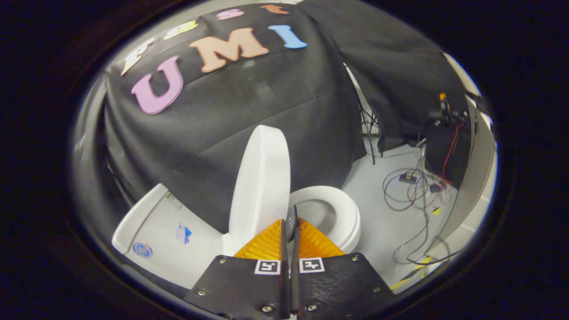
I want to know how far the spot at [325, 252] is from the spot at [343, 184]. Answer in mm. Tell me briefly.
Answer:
~994 millimeters
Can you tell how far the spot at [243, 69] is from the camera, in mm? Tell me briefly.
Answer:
The spot at [243, 69] sits about 540 millimeters away.
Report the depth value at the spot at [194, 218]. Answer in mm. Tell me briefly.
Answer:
The depth is 379 millimeters.
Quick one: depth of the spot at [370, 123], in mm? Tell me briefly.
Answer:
It's roughly 1060 millimeters from the lens.
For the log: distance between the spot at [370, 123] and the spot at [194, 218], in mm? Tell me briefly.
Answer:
Straight line: 1373 millimeters.
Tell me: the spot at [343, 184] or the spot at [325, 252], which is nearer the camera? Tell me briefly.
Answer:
The nearer one is the spot at [325, 252].
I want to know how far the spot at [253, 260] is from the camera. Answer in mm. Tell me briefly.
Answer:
Looks like 67 millimeters.
